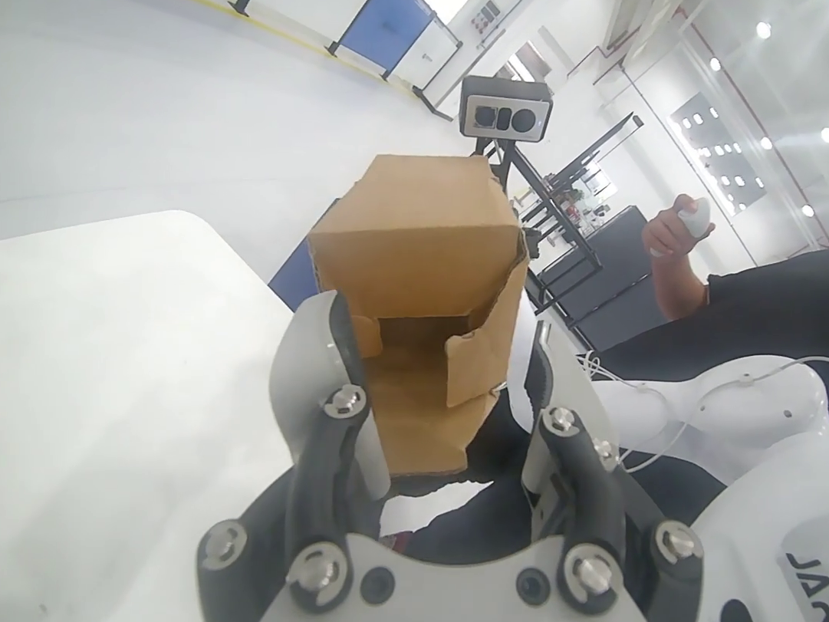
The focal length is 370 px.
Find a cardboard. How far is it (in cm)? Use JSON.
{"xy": [423, 246], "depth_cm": 13.3}
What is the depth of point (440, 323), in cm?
18.4
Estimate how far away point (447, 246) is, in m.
0.13
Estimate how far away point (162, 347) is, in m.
0.51
